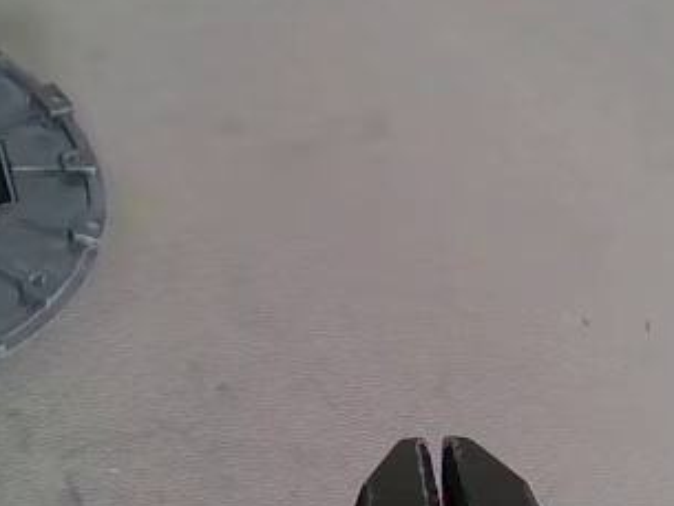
Find the depth of the surface at x=372, y=69. Answer in a sentence. I'd say 22.7 cm.
How far does the camera sit from the surface at x=78, y=142? Tell me briefly. 17.8 cm, roughly.
how far away is the surface at x=476, y=401 from the camera in this shot
Tell me briefly. About 19.6 cm.
What's the depth of the surface at x=467, y=206 in this frame? Answer in a sentence. That's 21.9 cm.
What's the difference between how far the surface at x=653, y=1 is and how far the surface at x=412, y=317 is from the camera? Answer in a sentence. The surface at x=653, y=1 is 8.3 cm farther back.
What is the depth value of the surface at x=370, y=363? Tell me briefly. Maybe 18.9 cm.
